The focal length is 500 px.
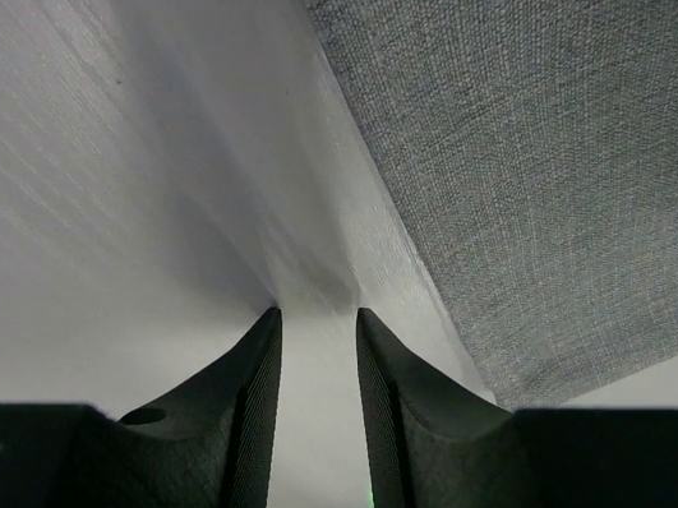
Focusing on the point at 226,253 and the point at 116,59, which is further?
the point at 226,253

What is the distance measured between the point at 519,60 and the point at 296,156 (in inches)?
2.03

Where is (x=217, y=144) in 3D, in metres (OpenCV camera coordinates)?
(-0.026, -0.023, 0.106)

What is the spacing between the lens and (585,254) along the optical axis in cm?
15.6

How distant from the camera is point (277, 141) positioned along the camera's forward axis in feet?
0.35

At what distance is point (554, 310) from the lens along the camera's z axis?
17.4 cm

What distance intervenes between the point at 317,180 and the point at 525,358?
12.3 centimetres

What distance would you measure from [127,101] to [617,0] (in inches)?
3.89

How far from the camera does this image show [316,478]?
0.24m

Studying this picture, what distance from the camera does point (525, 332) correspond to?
0.18 metres

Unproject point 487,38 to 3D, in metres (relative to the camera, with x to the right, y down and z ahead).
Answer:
(0.030, -0.043, 0.101)

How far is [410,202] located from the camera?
0.13 meters

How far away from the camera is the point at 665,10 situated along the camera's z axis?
0.341 ft

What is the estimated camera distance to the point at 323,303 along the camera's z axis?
15.0cm

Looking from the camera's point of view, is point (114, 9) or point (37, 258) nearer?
point (114, 9)

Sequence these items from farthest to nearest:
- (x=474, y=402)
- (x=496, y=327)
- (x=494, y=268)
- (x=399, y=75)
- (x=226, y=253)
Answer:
(x=496, y=327) → (x=494, y=268) → (x=226, y=253) → (x=399, y=75) → (x=474, y=402)

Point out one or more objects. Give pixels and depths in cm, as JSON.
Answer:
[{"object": "tabletop", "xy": [72, 179], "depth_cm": 10.4}]

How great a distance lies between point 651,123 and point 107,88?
12.5cm
